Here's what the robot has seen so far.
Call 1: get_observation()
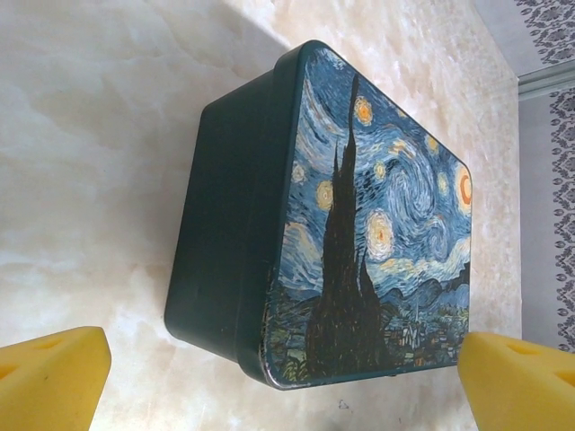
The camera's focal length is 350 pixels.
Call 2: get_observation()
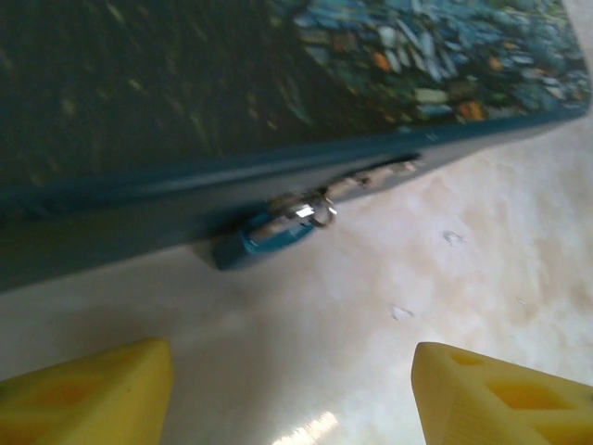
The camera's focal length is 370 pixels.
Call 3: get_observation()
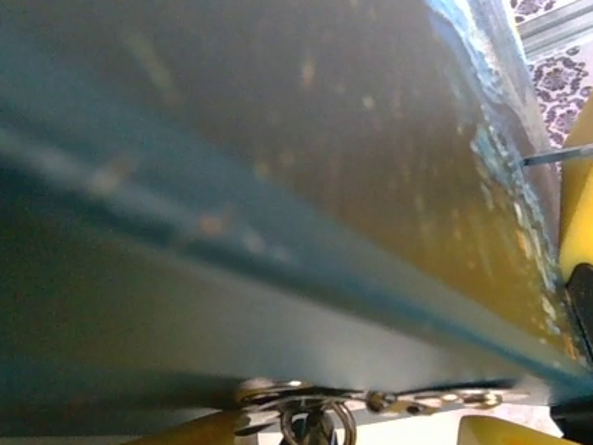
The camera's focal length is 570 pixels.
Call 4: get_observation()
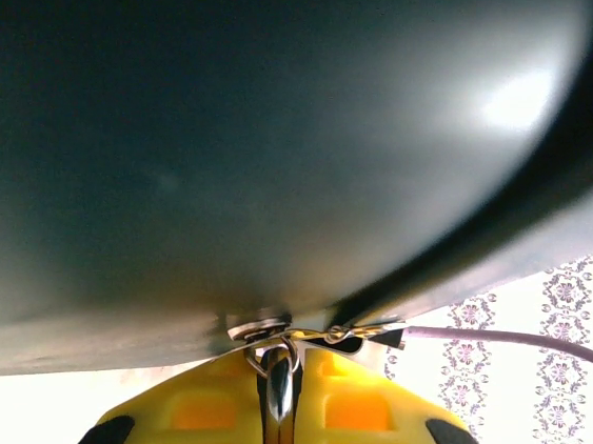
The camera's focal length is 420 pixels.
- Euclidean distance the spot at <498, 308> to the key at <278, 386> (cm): 66.4
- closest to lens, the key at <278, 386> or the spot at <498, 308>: key at <278, 386>
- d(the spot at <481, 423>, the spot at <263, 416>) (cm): 66.5
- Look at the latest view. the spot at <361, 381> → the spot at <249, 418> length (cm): 2.2
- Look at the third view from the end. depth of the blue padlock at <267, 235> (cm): 9.1
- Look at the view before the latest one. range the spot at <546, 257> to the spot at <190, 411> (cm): 5.9
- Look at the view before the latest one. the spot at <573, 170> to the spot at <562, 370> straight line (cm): 3.4
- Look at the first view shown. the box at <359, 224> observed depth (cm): 14.8
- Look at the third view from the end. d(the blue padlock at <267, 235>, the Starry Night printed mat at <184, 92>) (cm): 5.4
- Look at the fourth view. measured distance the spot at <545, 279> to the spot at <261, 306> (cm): 69.8
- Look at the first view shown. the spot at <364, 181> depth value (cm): 15.2
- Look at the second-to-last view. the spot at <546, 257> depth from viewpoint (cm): 8.4
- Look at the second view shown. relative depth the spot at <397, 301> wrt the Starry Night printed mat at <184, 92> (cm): 10.8
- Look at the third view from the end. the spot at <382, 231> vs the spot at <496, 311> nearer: spot at <382, 231>
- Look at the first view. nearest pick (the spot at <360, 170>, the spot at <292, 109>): spot at <292, 109>
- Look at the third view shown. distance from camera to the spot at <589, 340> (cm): 9.1
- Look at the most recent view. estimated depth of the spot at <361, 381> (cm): 7.5
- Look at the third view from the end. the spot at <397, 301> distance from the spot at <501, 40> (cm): 9.9
